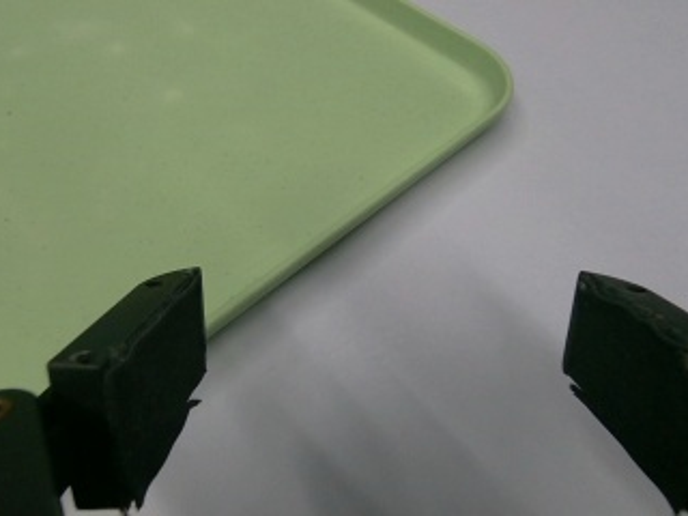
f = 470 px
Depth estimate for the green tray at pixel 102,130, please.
roughly 0.185 m
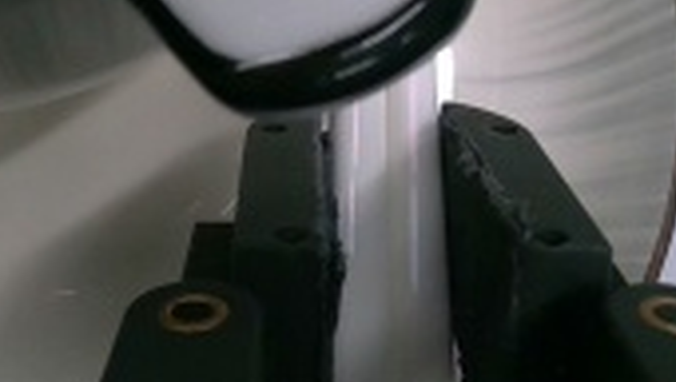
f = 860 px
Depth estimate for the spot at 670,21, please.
roughly 0.120 m
